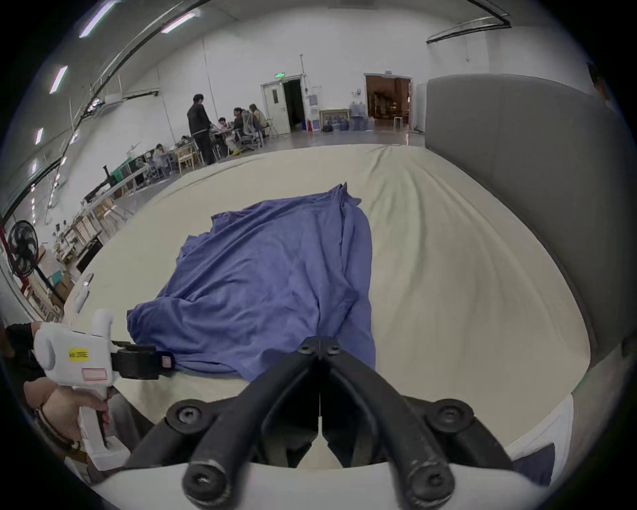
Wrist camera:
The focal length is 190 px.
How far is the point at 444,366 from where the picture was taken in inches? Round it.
7 inches

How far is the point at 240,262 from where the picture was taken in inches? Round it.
14 inches

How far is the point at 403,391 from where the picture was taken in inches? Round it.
7 inches

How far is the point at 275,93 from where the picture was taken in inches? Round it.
187 inches

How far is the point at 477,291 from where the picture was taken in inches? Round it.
10 inches

